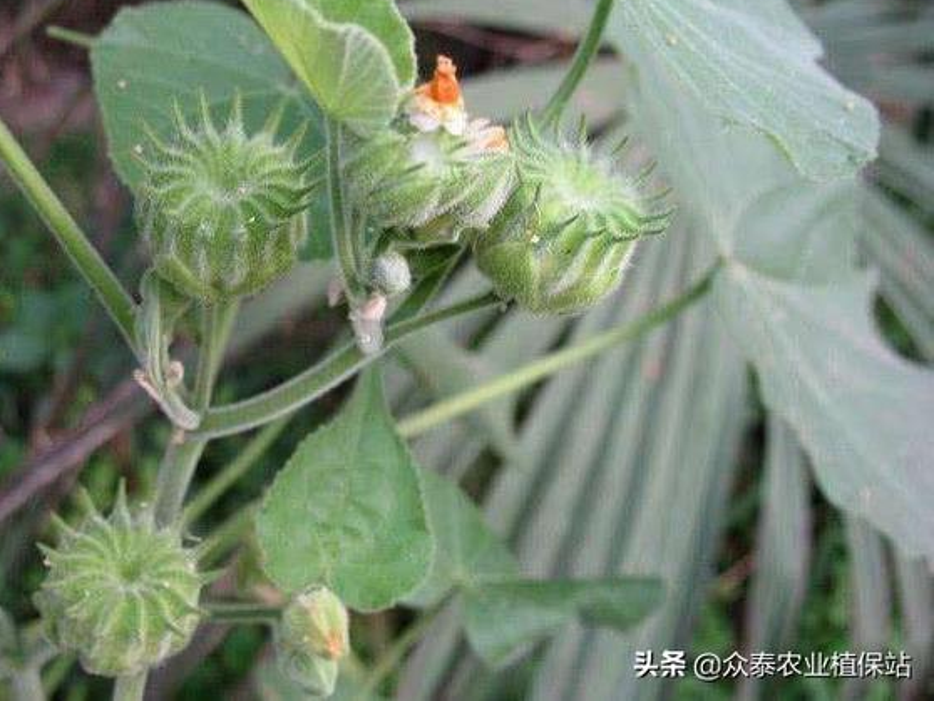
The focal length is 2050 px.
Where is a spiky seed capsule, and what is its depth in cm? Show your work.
Location: (223, 206)
Edge pixels: (206, 300), (238, 101)
Apparent size = sqrt((238 - 206)^2 + (300 - 101)^2) = 202 px
Actual size: about 1.9 cm
Depth = focal length * actual size / apparent size = 2050 * 1.9 / 202 = 19.3 cm
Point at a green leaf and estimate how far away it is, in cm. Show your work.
Location: (191, 74)
Edge pixels: (94, 44), (322, 141)
Apparent size = sqrt((322 - 94)^2 + (141 - 44)^2) = 248 px
Actual size: about 3.1 cm
Depth = focal length * actual size / apparent size = 2050 * 3.1 / 248 = 25.6 cm
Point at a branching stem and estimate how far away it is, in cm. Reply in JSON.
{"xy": [32, 188], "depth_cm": 21.3}
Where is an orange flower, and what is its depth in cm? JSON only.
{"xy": [439, 101], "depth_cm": 19.3}
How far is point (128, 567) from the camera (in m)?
0.210
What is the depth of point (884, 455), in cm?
27.9
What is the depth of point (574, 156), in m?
0.205
